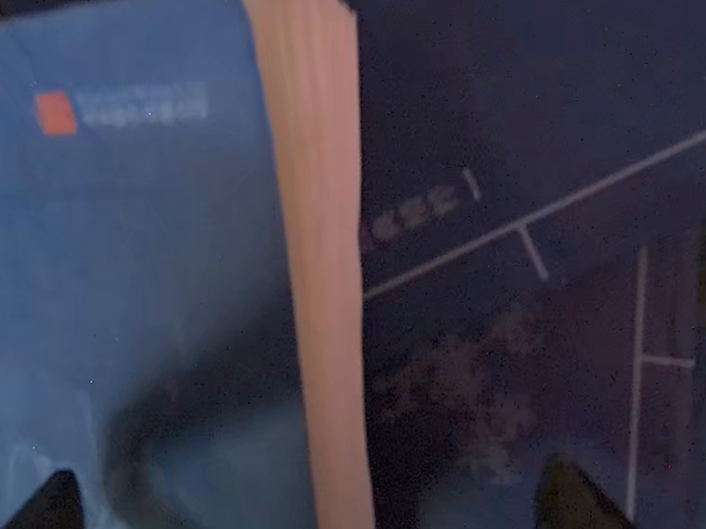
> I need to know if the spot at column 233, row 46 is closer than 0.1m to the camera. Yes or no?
Yes.
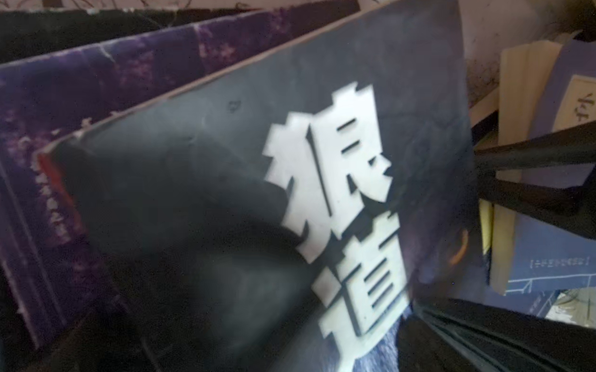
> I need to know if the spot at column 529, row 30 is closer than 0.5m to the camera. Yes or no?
Yes.
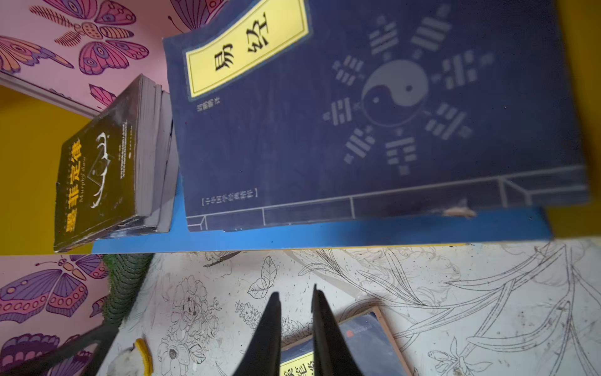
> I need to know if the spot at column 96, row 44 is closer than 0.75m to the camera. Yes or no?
Yes.
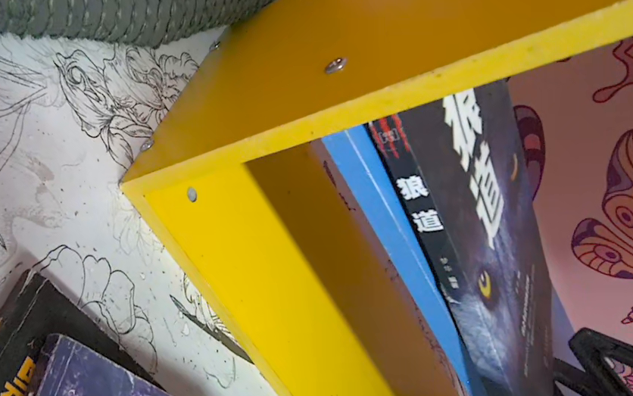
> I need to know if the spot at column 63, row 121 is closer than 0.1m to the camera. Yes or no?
No.
